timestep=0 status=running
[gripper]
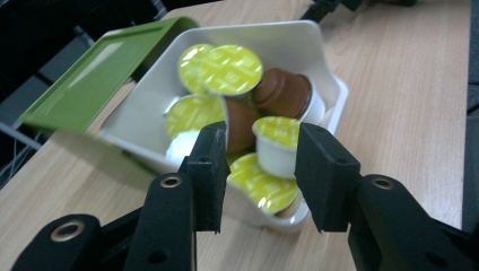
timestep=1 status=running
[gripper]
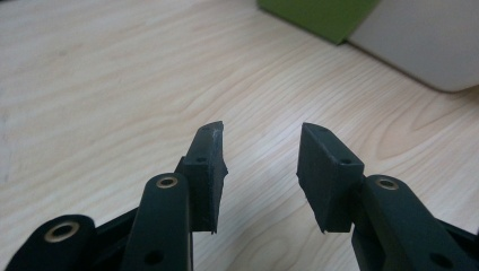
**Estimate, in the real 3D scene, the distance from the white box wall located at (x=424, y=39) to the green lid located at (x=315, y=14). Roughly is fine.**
around 0.10 m

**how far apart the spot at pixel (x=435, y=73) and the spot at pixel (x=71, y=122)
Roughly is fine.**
around 0.28 m

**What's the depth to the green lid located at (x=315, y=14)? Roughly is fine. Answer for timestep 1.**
around 0.24 m

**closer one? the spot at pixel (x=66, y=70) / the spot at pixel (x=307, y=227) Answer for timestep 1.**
the spot at pixel (x=307, y=227)

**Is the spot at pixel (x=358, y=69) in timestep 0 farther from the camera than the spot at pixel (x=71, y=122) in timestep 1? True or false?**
true

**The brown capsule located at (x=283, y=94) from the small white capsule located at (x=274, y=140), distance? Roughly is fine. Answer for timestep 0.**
around 0.05 m

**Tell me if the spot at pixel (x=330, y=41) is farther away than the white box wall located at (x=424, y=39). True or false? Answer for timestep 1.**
true

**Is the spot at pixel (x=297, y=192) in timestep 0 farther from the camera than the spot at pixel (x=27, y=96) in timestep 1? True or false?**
false

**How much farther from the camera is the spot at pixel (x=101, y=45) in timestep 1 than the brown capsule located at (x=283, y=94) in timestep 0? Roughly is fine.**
0.07 m

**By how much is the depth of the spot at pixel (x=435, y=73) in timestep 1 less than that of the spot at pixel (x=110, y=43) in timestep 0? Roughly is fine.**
0.09 m

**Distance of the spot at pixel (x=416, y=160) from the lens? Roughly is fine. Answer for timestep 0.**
around 0.20 m

